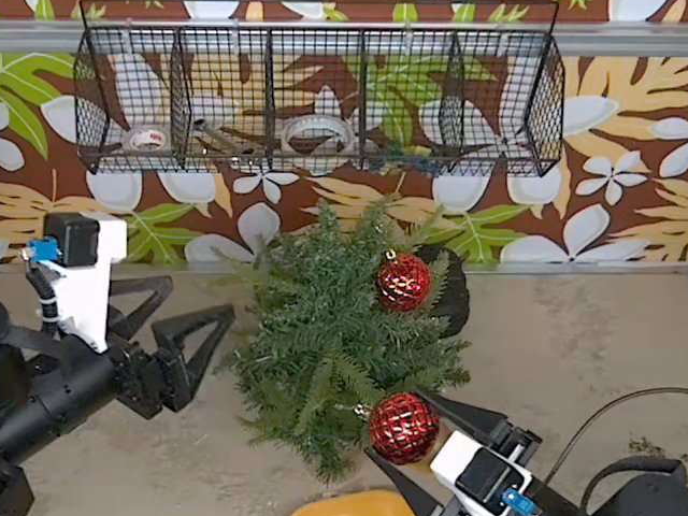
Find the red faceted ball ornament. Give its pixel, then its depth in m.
(403, 283), 0.725 m
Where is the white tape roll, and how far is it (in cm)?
(311, 130), 100.5 cm
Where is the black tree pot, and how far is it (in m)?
(455, 289), 1.136 m
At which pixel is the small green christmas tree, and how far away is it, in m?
(347, 295), 0.752 m
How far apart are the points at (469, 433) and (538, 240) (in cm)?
73.1
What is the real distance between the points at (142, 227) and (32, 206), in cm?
16.3
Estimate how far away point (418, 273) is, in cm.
73.1
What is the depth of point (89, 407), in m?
0.548
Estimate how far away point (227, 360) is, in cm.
80.7
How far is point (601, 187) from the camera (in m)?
1.158
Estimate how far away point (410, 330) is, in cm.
75.3
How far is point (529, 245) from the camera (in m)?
1.244
